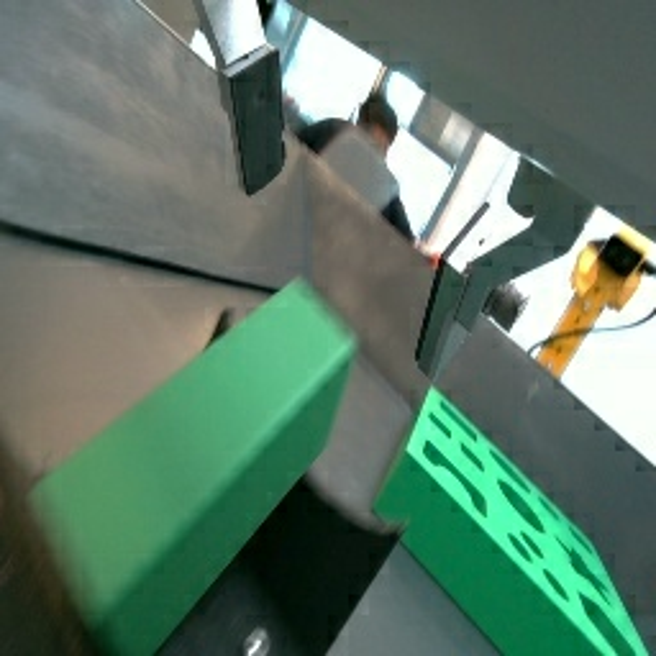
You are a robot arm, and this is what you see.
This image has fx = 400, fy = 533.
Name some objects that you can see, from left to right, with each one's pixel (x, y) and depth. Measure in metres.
green box: [142, 518]; 0.105 m
green box: [521, 570]; 0.287 m

